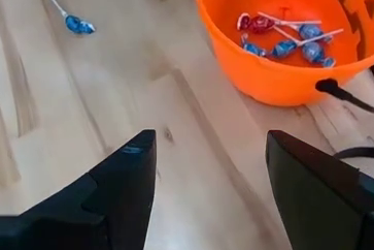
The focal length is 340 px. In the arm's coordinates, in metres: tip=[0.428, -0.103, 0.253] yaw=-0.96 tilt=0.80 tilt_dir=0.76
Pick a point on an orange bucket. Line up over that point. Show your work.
Orange bucket: pixel (288, 37)
Going straight down, the gripper lands at: (238, 212)
Gap right in the image ~ 0.070 m
Gap up in the image ~ 0.189 m
Image right, in the arm's axes = (cos(yaw), sin(yaw)) = (cos(-0.96), sin(-0.96)) = (0.574, -0.819)
Image up, in the arm's axes = (-sin(yaw), cos(yaw)) = (0.819, 0.574)
Move = gap right * image right + gap up * image up = 0.070 * (0.574, -0.819) + 0.189 * (0.819, 0.574) = (0.195, 0.051) m
Goal = tip + move = (0.428, -0.103) + (0.195, 0.051) = (0.623, -0.052) m
Length of the move = sqrt(0.195**2 + 0.051**2) = 0.202 m
Lined up already (within 0.02 m)? 0.202 >= 0.02, so no
